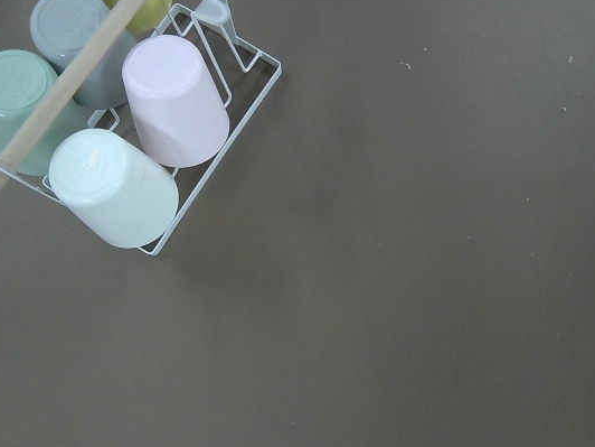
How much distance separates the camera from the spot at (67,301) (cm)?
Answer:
~48.4 centimetres
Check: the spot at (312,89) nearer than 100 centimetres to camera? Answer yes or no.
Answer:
yes
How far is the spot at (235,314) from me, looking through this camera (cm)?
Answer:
~48.1 centimetres
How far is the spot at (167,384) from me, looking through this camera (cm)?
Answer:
~47.0 centimetres
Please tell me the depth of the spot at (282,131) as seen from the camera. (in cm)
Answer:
~51.3 centimetres
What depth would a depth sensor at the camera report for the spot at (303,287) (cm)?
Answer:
~48.6 centimetres
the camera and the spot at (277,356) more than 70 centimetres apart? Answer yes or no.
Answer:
no
